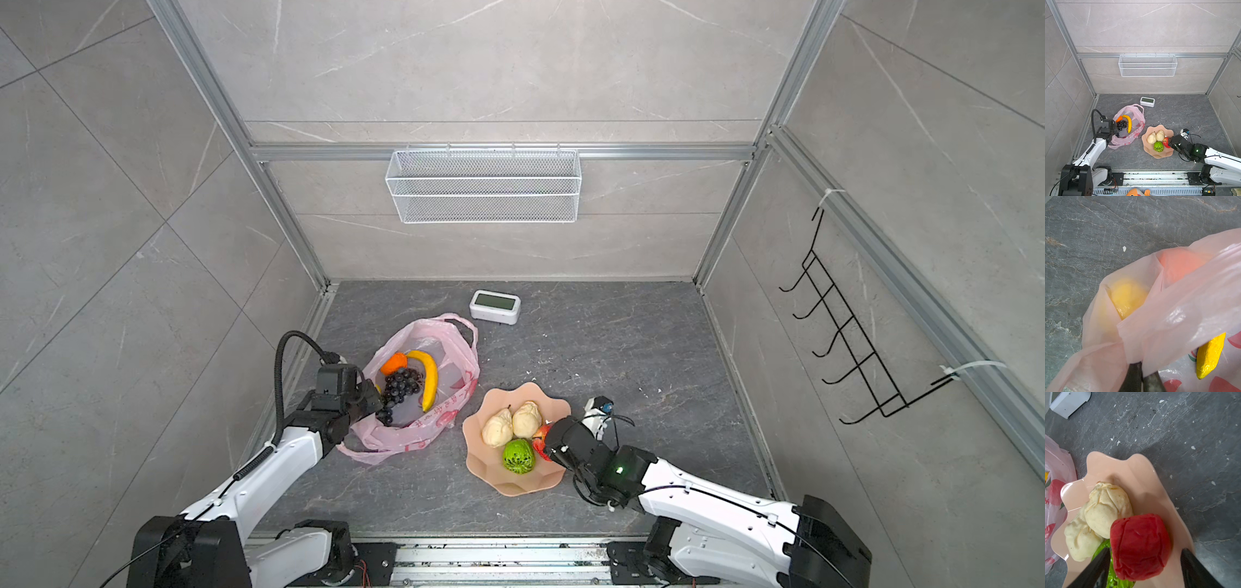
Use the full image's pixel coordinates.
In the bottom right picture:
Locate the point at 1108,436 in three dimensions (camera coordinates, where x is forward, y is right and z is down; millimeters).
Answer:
(263, -80, -119)

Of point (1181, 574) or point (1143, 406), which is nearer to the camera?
point (1181, 574)

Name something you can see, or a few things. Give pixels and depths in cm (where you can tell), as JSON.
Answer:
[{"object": "bowl", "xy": [1144, 473]}, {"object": "apple", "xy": [1140, 544], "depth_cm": 10.5}]

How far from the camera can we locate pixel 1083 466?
1.007ft

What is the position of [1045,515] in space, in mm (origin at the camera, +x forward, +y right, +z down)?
(229, -200, 48)

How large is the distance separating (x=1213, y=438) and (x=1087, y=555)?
25.0cm

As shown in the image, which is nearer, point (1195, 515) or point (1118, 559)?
point (1118, 559)

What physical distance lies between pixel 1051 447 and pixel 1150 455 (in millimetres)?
245

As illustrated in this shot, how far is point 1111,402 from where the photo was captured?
0.880 feet

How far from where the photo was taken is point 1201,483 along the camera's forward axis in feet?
0.50

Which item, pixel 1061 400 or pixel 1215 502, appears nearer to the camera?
pixel 1215 502

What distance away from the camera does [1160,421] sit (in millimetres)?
195

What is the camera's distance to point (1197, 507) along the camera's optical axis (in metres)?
0.15

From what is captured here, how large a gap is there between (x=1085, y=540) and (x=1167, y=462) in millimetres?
175

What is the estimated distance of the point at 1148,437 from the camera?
206mm

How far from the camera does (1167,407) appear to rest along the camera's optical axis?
190 mm

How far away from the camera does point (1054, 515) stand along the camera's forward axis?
0.772 ft

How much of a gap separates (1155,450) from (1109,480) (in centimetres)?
9.6
